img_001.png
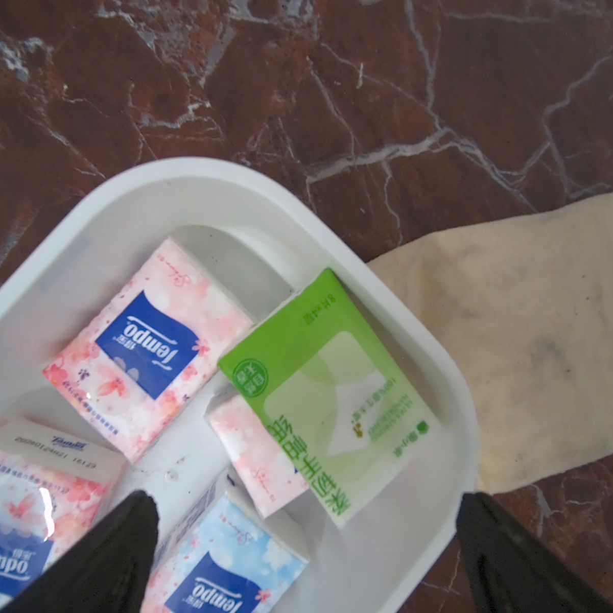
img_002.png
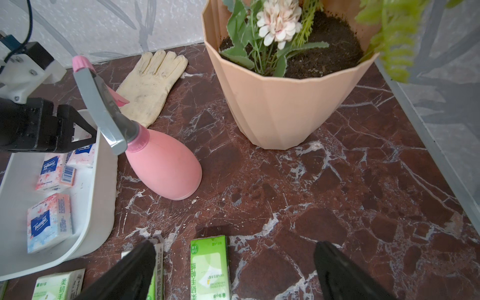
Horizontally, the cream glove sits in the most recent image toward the left.
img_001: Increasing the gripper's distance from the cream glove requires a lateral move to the left.
